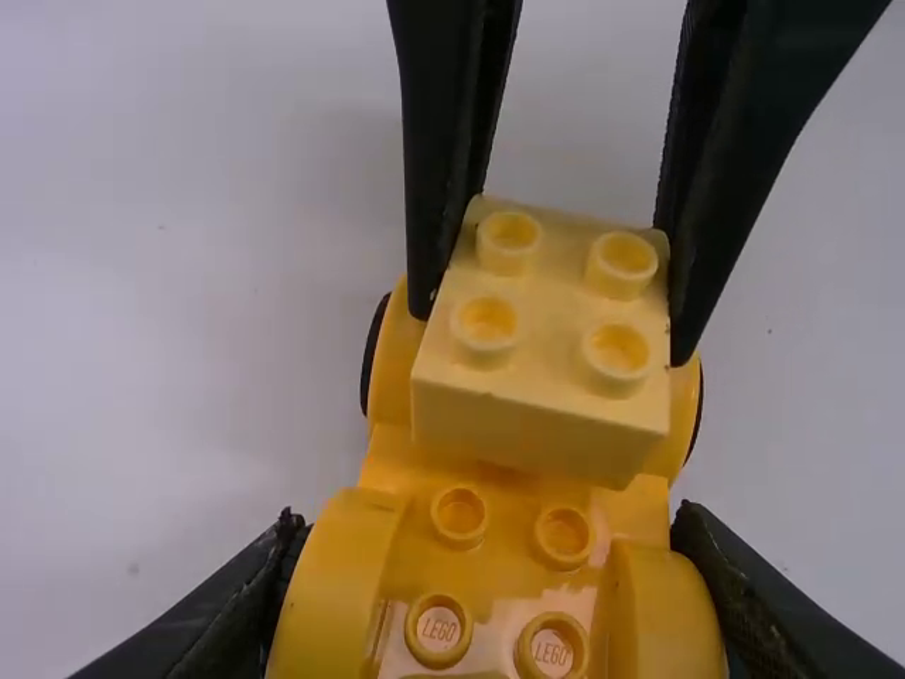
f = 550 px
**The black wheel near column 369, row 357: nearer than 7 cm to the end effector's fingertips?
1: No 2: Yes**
2

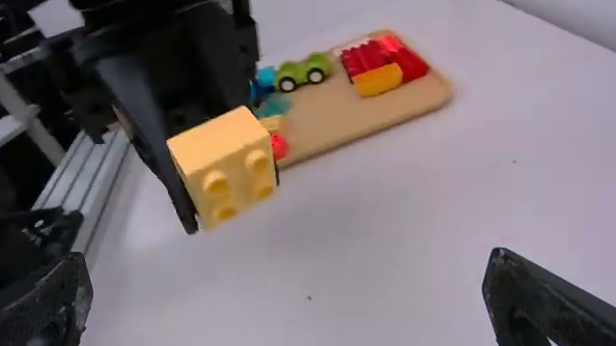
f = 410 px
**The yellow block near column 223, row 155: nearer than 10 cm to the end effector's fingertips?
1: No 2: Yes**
2

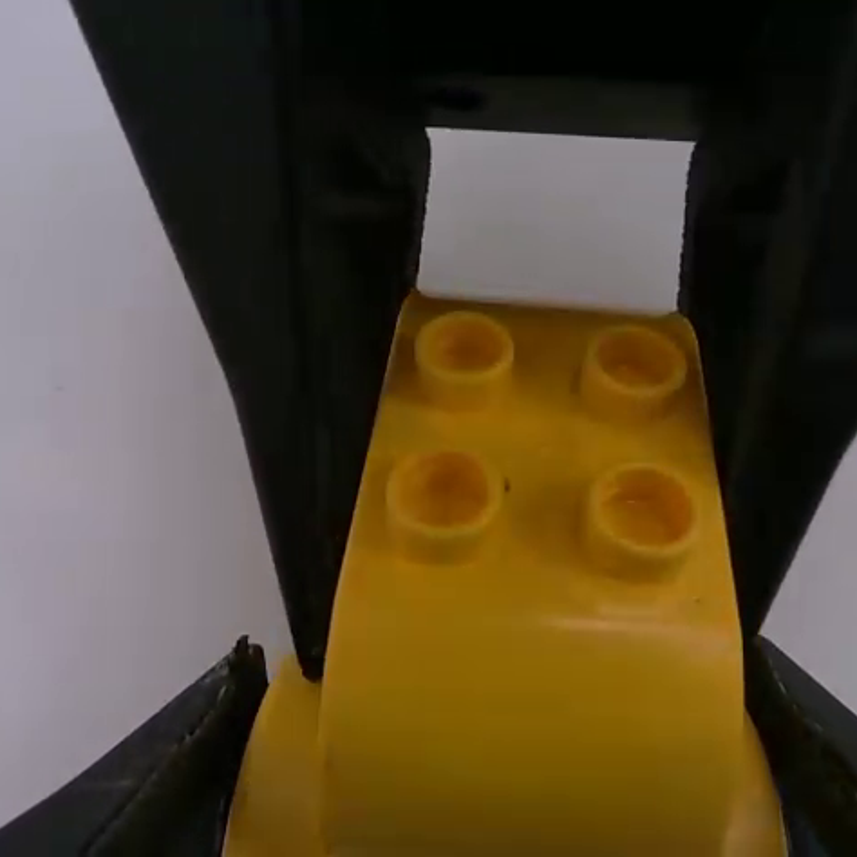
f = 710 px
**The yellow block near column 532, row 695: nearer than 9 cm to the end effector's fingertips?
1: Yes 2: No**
1

